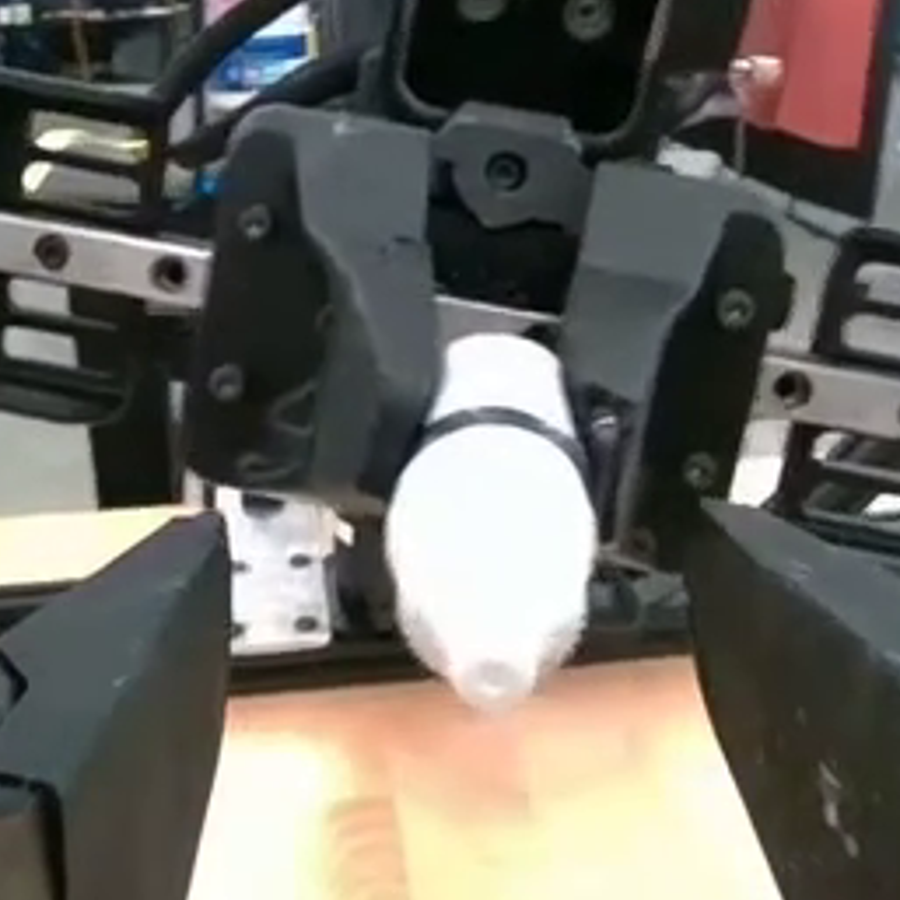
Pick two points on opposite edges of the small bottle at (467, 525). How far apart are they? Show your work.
Real size: about 1.8 cm
Edges: (387, 541), (590, 501)
Size in pixels = sqrt((590 - 387)^2 + (541 - 501)^2) = 207 px
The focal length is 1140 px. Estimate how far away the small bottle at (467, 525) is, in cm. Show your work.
Depth = focal length * real size / size in pixels = 1140 * 1.8 / 207 = 9.9 cm
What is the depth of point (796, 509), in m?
0.192
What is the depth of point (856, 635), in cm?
7.5
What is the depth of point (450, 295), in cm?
19.0
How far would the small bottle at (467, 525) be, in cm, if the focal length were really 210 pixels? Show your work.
Depth = focal length * real size / size in pixels = 210 * 1.8 / 207 = 1.8 cm
